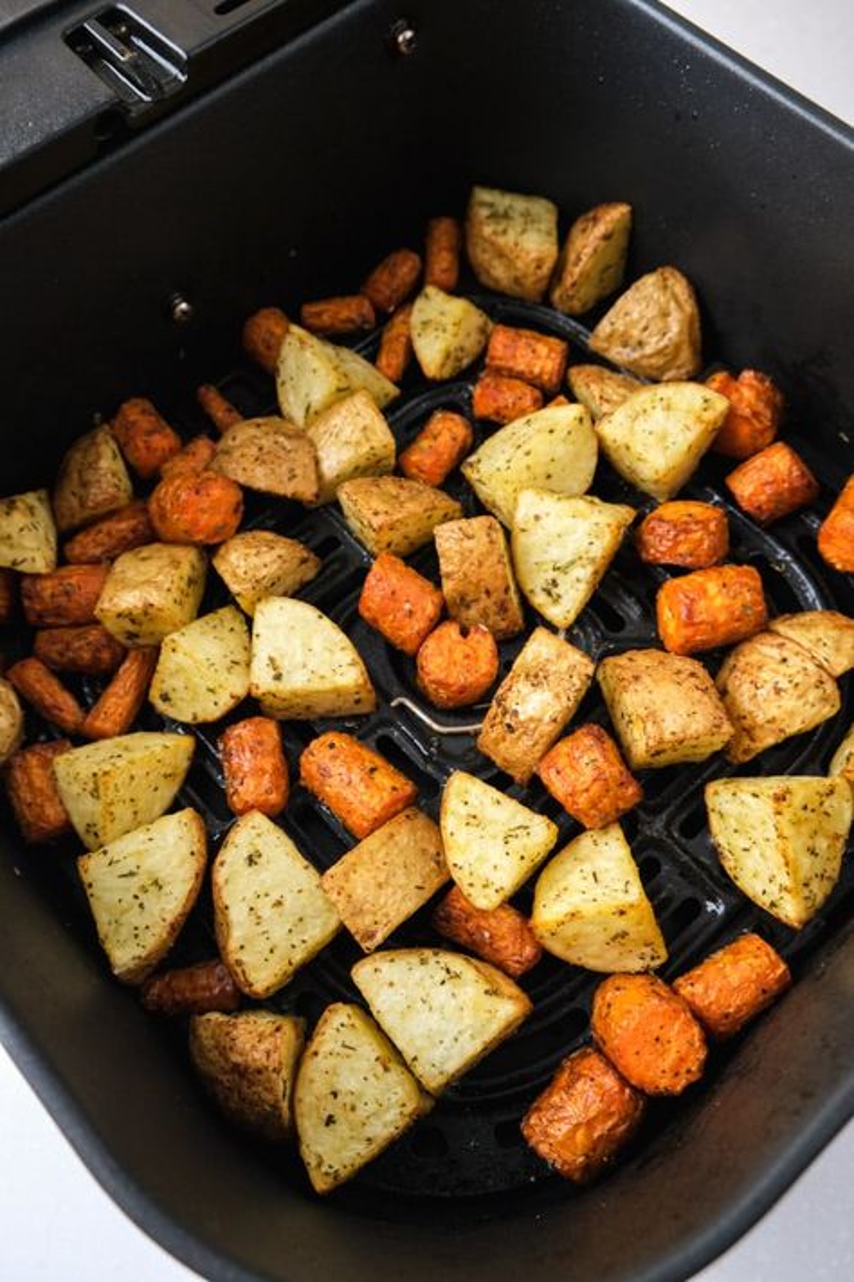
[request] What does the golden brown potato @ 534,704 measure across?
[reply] The golden brown potato @ 534,704: about 19mm.
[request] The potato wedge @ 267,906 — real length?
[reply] I'd guess 42mm.
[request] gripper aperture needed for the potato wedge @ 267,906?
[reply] About 27mm, judging by the image.
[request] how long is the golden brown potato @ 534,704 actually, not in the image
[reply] Best guess, 35mm.
